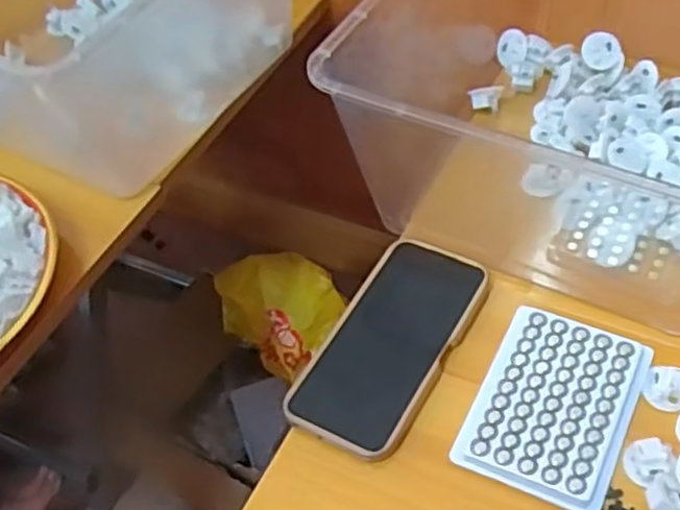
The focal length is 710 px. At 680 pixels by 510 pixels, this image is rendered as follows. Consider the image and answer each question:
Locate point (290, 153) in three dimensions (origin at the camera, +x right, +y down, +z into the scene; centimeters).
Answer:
(-6.0, -13.4, 106.2)

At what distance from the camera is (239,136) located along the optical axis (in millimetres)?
1038

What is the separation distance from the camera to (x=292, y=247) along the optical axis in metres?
1.172

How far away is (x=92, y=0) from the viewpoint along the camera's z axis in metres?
0.718

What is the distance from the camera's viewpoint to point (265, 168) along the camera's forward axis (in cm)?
108.1

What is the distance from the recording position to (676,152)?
0.524 meters

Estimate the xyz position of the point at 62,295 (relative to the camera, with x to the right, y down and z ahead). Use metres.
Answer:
(-0.193, 0.035, 0.542)

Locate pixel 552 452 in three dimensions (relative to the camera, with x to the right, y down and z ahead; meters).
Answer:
(0.131, 0.121, 0.409)

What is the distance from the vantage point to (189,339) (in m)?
0.958

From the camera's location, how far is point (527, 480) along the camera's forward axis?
0.402 meters

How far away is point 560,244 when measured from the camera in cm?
49.6

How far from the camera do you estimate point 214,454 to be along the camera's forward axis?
911 mm
